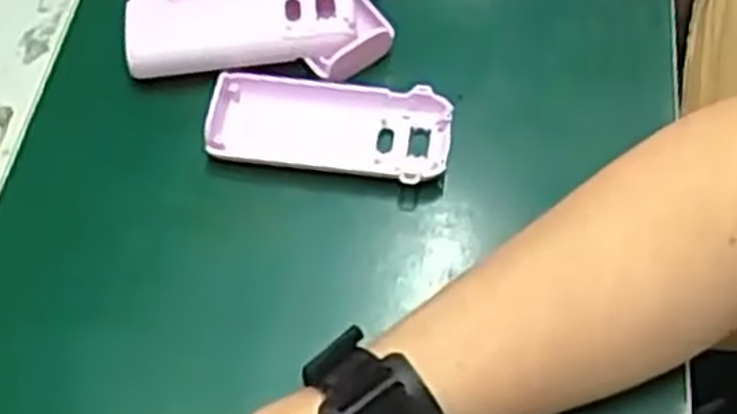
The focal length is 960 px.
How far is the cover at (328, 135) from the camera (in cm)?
44.7
